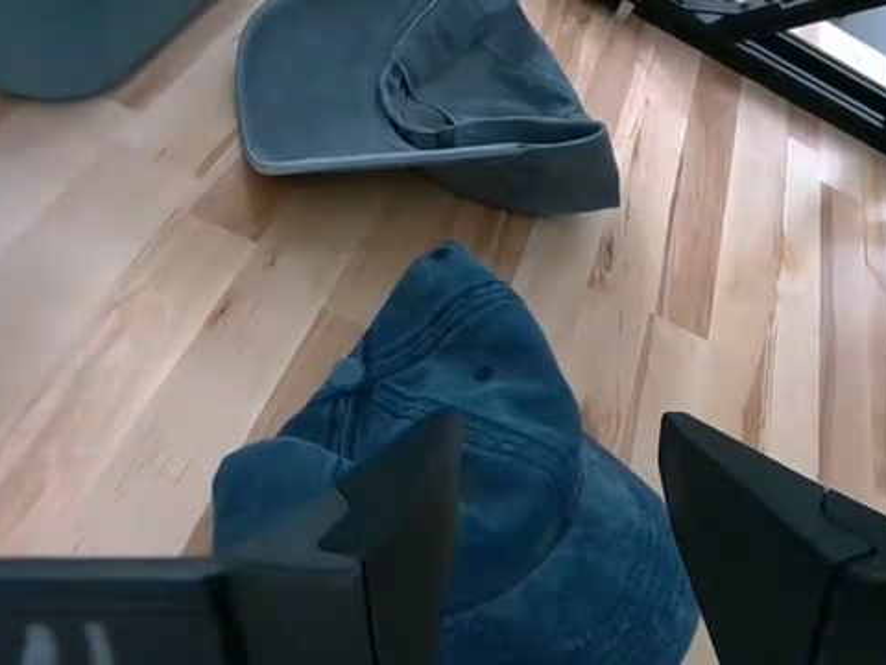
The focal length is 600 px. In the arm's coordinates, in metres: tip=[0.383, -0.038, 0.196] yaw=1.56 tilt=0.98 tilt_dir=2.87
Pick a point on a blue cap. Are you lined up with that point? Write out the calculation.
Blue cap: at (478, 444)
Where the gripper would land, going straight down: (385, 608)
Error right in the picture ≈ 0.017 m
Error up in the picture ≈ 0.049 m
Picture right, in the arm's axes = (cos(yaw), sin(yaw)) = (cos(1.56), sin(1.56)) = (0.011, 1.000)
Picture up, in the arm's axes = (-sin(yaw), cos(yaw)) = (-1.000, 0.011)
Move = error right × picture right + error up × picture up = 0.017 × (0.011, 1.000) + 0.049 × (-1.000, 0.011) = (-0.049, 0.018) m
Goal = tip + move = (0.383, -0.038) + (-0.049, 0.018) = (0.334, -0.020) m
Distance to move = √((-0.049)² + 0.018²) = 0.052 m
Lined up (within 0.02 m)? 0.052 ≥ 0.02, so no
